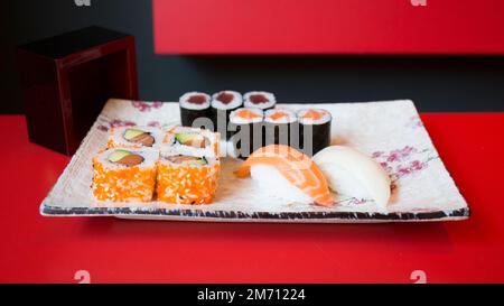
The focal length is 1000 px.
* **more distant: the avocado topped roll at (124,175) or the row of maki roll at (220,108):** the row of maki roll
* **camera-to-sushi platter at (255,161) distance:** 71.2 cm
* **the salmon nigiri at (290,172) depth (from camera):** 69.4 cm
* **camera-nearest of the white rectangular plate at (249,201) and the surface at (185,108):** the white rectangular plate at (249,201)
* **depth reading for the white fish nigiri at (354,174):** 69.9 cm
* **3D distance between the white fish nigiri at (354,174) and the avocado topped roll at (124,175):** 16.0 cm
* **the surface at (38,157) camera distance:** 77.9 cm
